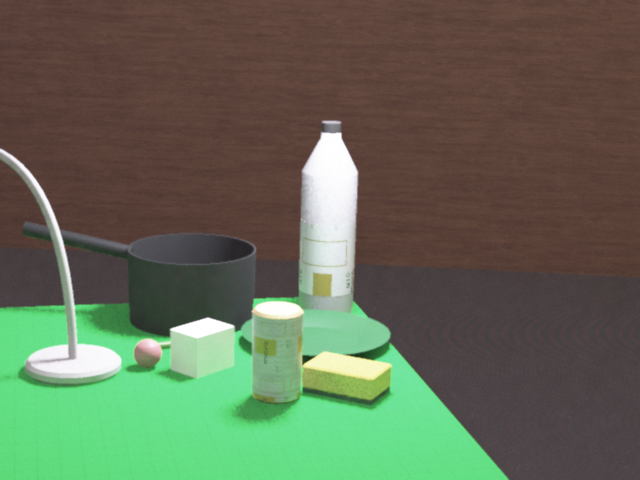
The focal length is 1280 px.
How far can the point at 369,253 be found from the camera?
5.174m

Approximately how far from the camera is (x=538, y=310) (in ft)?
15.157

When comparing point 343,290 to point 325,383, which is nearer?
point 325,383

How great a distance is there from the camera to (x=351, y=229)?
201.5cm

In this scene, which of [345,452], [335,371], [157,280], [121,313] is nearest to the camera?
[345,452]

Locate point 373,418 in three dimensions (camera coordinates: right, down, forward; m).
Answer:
(0.068, 0.228, 1.629)

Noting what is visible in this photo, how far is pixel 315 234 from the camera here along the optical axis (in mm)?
2001

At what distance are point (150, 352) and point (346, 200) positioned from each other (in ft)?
1.367

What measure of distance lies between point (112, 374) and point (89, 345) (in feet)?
0.322

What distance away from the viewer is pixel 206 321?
1.811 meters

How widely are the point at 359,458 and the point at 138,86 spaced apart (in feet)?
12.336

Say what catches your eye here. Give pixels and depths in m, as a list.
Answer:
- can (276,352): 1.646 m
- bottle (328,225): 1.993 m

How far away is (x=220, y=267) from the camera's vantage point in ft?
6.262

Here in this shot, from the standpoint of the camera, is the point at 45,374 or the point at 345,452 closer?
the point at 345,452

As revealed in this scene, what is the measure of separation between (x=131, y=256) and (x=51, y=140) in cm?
333.9

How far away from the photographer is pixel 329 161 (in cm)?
198.1

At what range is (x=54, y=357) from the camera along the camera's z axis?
5.793ft

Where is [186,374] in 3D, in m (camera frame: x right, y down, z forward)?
(-0.184, 0.186, 1.765)
